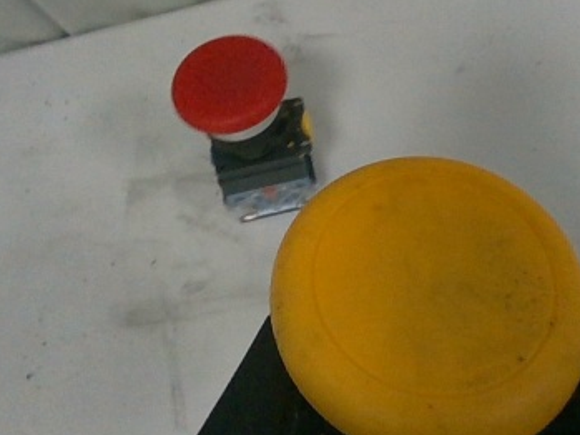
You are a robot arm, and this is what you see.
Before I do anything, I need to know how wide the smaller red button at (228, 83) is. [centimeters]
I'd put it at 3.7 cm.

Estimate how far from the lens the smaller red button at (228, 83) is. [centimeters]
Looks like 21.2 cm.

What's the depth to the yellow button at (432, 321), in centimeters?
7.0 cm.

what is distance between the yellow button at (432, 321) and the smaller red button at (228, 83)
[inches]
Roughly 6.0 in.

